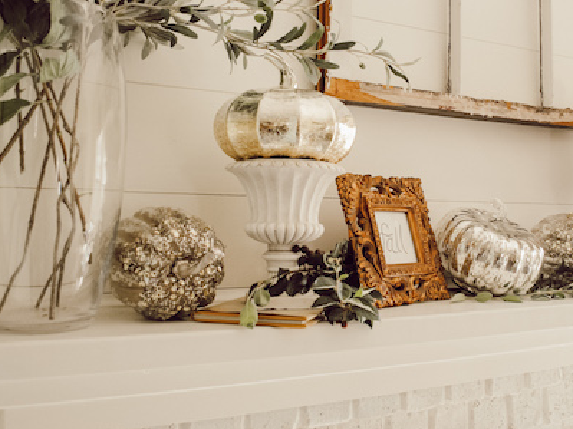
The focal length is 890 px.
1. What is the true 3D distance from the clear glass cylinder vase near <43, 165> to the mercury glass pumpkin near <285, 125>?
About 1.0 ft apart.
2. Say the depth of the leafy greenery sprig near <322, 284>.
3.6 ft.
3. distance the leafy greenery sprig near <322, 284> and the small glitter pumpkin near <165, 263>
That's roughly 0.6 ft.
4. quick q: the clear glass cylinder vase near <43, 165> farther from cam than the spot at <147, 76>? Reply YES or NO.
NO
5. how far apart the spot at <550, 116> and the spot at <404, 68>
1.1 ft
